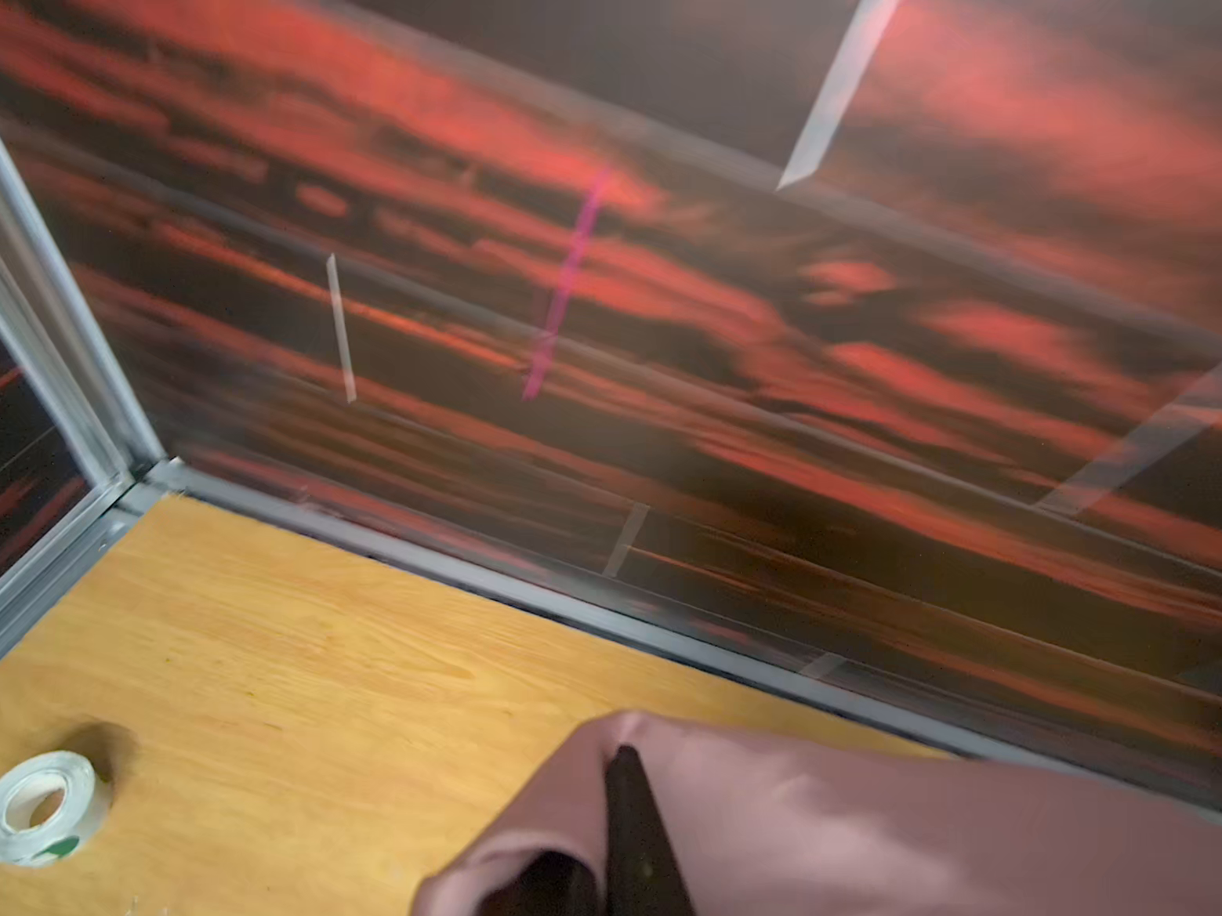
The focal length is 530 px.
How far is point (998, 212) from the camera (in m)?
0.222
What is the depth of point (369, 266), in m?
0.312
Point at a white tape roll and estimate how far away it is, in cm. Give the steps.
Position in the image: (38, 805)
Endpoints: (9, 771), (68, 856)
Span in pixels = sqrt((68 - 9)**2 + (856 - 771)**2) = 103 px
Physical span ~ 6.0 cm
Depth = focal length * physical span / span in pixels = 530 * 6.0 / 103 = 30.9 cm
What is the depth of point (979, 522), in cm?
34.1
